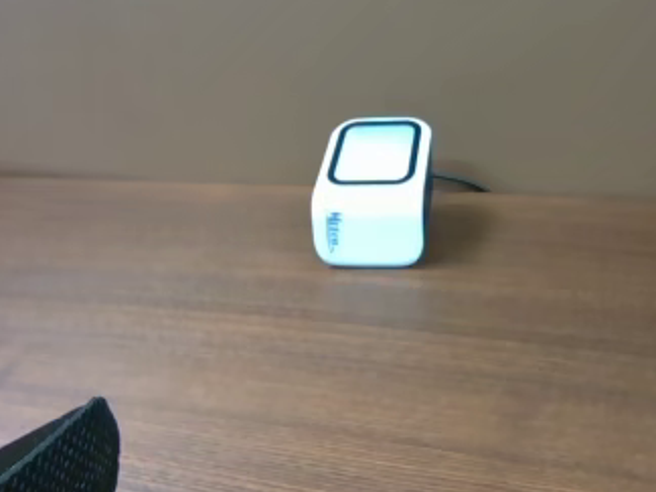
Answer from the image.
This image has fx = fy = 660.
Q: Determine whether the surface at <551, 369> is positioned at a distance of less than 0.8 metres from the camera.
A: Yes
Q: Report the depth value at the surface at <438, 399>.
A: 384 millimetres
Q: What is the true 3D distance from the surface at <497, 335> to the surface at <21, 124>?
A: 622 millimetres
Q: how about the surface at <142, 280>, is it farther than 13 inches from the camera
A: Yes
